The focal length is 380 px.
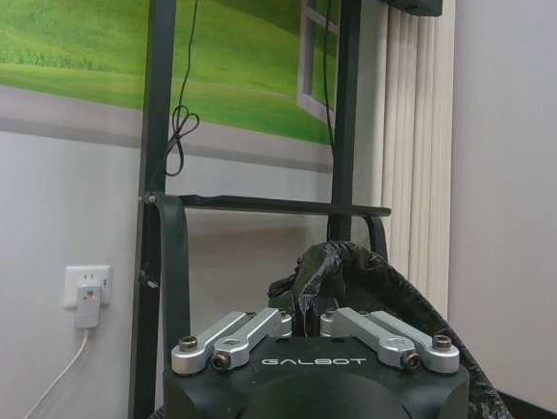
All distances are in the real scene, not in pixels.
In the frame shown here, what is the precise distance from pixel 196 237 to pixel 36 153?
37.4 cm

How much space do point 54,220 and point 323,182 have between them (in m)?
0.710

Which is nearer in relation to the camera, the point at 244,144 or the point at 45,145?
the point at 45,145

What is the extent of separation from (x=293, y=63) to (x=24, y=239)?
0.791 metres

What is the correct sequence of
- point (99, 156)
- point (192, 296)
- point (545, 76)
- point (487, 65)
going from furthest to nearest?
1. point (487, 65)
2. point (545, 76)
3. point (192, 296)
4. point (99, 156)

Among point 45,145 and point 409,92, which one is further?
point 409,92

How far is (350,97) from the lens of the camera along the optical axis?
103.4 cm

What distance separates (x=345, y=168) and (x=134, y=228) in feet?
1.835

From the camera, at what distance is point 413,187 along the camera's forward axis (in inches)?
45.72

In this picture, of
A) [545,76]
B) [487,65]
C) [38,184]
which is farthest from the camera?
[487,65]

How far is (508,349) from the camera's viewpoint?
3.688 feet

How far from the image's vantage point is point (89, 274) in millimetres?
784

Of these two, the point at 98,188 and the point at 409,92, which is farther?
the point at 409,92

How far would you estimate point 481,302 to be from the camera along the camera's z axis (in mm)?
1194

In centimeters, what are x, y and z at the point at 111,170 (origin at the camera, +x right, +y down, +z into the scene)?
(-35.8, -8.2, 81.4)

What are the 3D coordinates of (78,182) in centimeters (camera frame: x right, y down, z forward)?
(-41.0, -5.5, 77.9)

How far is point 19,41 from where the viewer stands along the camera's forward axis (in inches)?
28.38

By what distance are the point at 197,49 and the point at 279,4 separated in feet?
0.968

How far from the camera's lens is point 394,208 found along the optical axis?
1100mm

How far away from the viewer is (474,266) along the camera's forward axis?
3.987 ft

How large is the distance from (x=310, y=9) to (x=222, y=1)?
0.285m

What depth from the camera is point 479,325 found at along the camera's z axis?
1198mm

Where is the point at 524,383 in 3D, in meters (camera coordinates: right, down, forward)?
(0.722, 0.511, 1.084)
